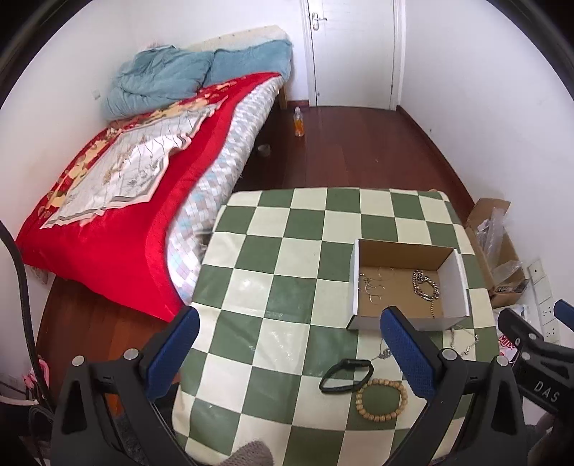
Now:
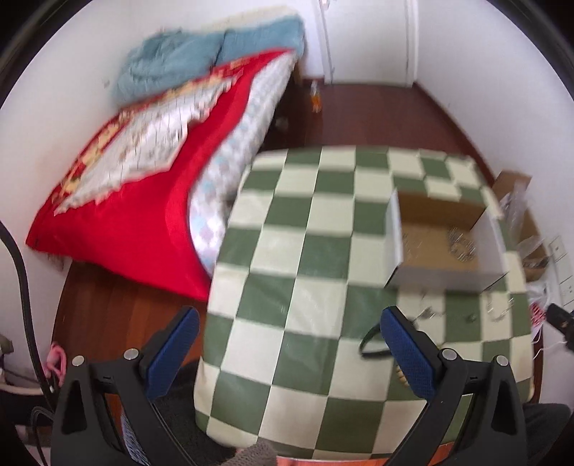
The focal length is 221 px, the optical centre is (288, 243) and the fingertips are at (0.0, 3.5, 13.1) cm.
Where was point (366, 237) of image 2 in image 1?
[331, 279]
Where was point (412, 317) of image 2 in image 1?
[371, 356]
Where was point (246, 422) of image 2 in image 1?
[219, 444]
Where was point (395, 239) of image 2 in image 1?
[354, 288]
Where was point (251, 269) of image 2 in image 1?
[223, 308]
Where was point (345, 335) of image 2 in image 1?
[307, 373]
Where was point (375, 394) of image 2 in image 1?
[335, 424]
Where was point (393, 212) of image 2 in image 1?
[354, 259]
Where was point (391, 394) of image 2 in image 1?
[349, 425]
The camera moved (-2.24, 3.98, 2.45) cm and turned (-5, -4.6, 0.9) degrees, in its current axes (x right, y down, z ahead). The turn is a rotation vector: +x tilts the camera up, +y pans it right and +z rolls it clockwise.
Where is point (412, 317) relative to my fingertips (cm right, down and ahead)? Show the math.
In image 1: (371, 356)
Lens distortion: too large to triangulate
Depth by eye ≈ 26.1 cm
Right of the camera ≈ 17.3 cm
Down from the camera ≈ 10.3 cm
From the fingertips = (right, down, depth) - fingertips = (17.3, 10.3, 26.1) - (0.0, 3.5, 13.1) = (17.3, 6.8, 13.0) cm
Would the fingertips close on that exact spot? no
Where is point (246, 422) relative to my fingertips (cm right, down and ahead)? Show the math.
In image 1: (219, 444)
Lens distortion: too large to triangulate
Depth by eye ≈ 22.2 cm
Right of the camera ≈ -5.7 cm
Down from the camera ≈ 24.4 cm
From the fingertips = (right, down, depth) - fingertips = (-5.7, 24.4, 22.2) - (0.0, 3.5, 13.1) = (-5.7, 20.9, 9.1) cm
Would the fingertips close on that exact spot? no
